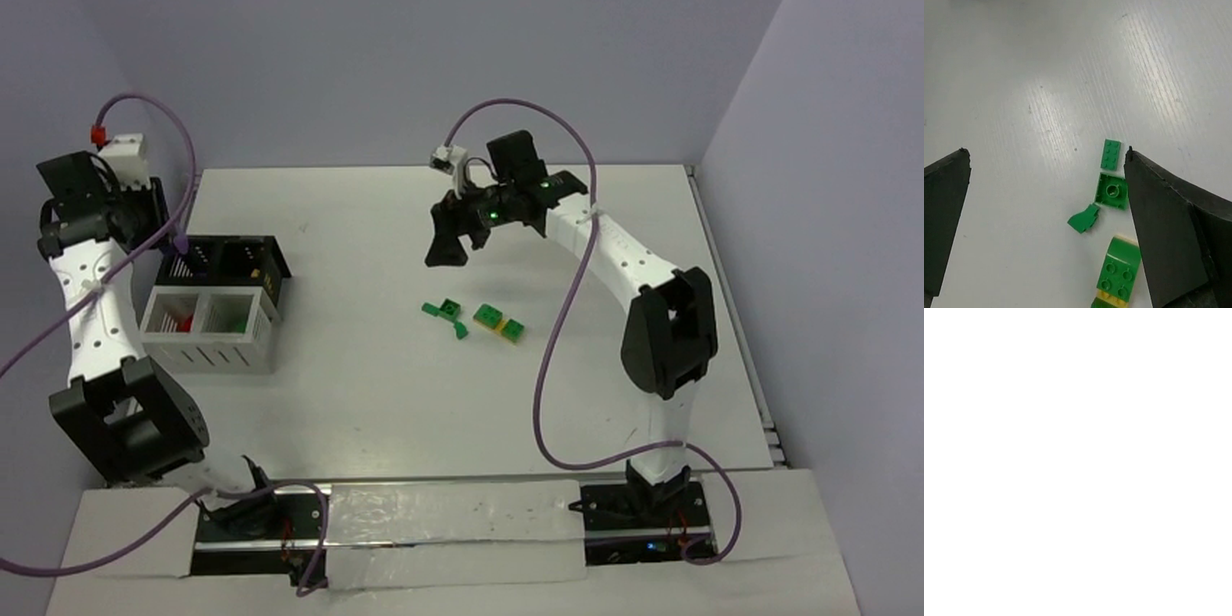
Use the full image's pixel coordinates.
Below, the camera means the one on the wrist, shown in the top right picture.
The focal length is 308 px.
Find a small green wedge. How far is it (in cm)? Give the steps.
Position in the image: (1083, 220)
Endpoints: (1072, 227), (1098, 210)
Apparent size = √((1098 - 1072)² + (227 - 210)²) = 31 px
True size ≈ 3.3 cm
Distance = focal length × true size / apparent size = 308 × 3.3 / 31 = 32.8 cm
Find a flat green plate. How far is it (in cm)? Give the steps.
Position in the image: (1112, 154)
Endpoints: (1108, 169), (1113, 140)
Apparent size = √((1113 - 1108)² + (169 - 140)²) = 29 px
True size ≈ 3.1 cm
Distance = focal length × true size / apparent size = 308 × 3.1 / 29 = 32.9 cm
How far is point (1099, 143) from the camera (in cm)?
34.1
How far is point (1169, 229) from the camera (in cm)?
8.8
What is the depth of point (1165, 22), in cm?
33.6
